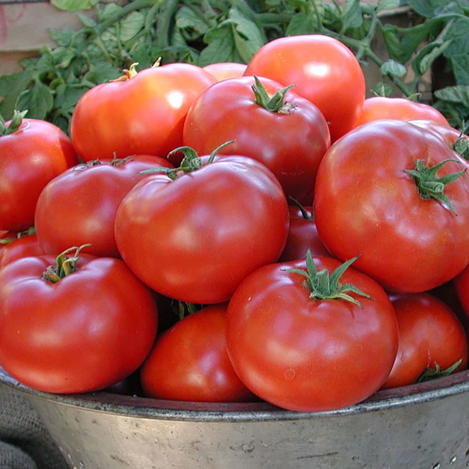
Input: Can you see whether the leaf located at (x=246, y=34) or the tomato stem located at (x=328, y=282) is farther from the camera?
Output: The leaf sits farther back.
Input: Range to the tomato located at (x=203, y=229)? Roughly is fine.
Output: 445 mm from the camera.
Input: Give me the width of the tomato located at (x=203, y=229), please. Roughly is fine.
Output: Maybe 80 mm.
Input: Figure out the length of the tomato stem located at (x=328, y=282). Roughly is fine.
Output: I'd put the tomato stem located at (x=328, y=282) at 40 mm.
Input: What's the overall length of the green calyx located at (x=186, y=162)? Roughly is fine.
Output: It's about 47 mm long.
